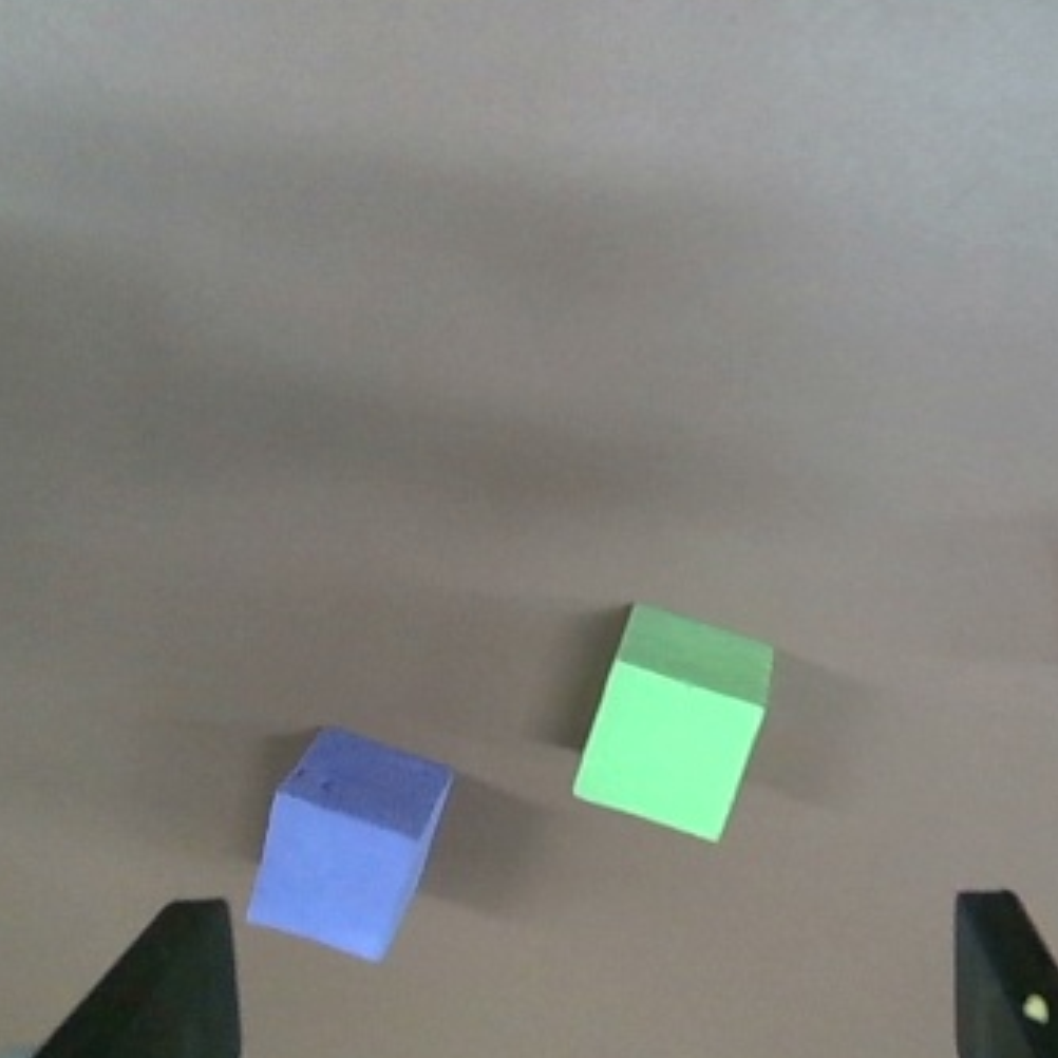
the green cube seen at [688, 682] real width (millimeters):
58
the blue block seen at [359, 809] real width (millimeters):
62
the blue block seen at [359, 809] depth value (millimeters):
483
